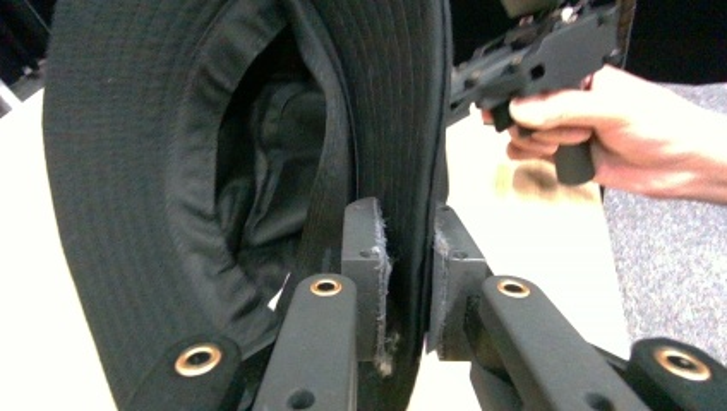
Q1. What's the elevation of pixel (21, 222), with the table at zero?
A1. 0.000 m

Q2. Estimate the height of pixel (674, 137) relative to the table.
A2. 0.088 m

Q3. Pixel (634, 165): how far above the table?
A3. 0.062 m

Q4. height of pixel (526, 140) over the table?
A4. 0.068 m

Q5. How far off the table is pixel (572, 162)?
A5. 0.054 m

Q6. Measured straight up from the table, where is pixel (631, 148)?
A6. 0.078 m

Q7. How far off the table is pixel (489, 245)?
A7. 0.000 m

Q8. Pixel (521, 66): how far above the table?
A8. 0.127 m

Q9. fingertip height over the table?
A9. 0.139 m

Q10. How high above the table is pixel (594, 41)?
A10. 0.134 m

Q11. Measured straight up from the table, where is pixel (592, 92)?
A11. 0.107 m

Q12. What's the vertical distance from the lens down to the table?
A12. 0.231 m

